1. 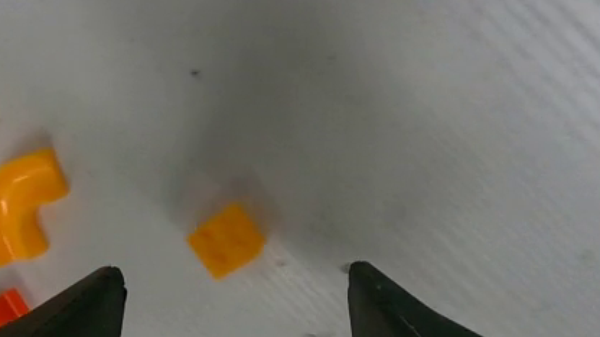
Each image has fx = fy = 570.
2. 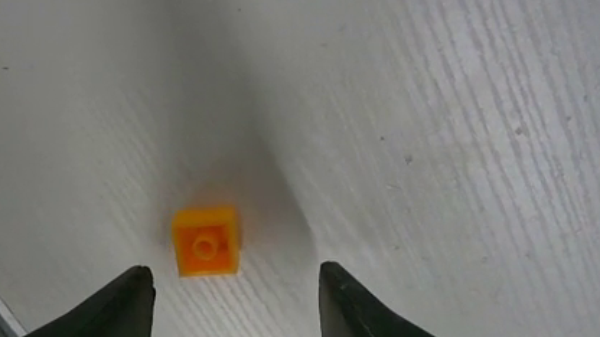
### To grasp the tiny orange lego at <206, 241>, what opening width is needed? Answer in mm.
18

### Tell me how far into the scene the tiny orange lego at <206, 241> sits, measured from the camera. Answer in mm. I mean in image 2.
148

